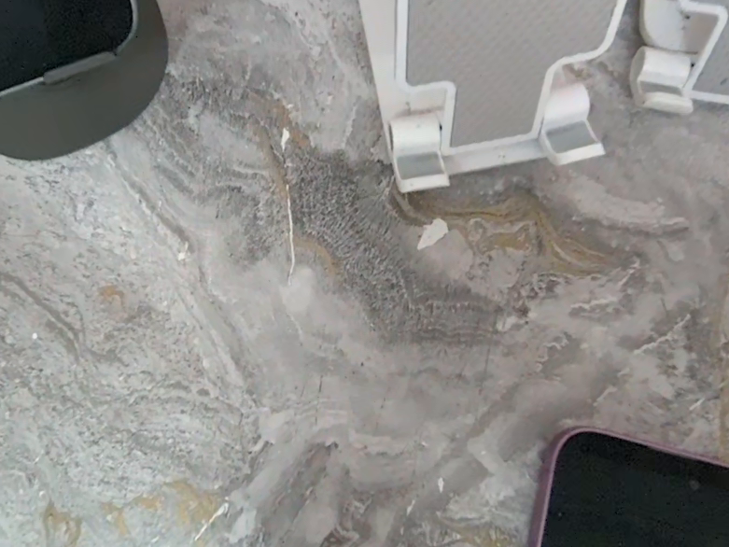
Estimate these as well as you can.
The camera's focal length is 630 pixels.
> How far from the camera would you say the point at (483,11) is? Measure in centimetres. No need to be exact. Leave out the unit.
17
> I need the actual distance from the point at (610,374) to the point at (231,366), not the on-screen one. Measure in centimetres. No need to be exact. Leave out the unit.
13
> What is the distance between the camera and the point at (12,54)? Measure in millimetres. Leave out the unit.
168
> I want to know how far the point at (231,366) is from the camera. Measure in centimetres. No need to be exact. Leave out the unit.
21
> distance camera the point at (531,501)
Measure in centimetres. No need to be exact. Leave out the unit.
21
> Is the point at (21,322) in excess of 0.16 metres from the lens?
yes
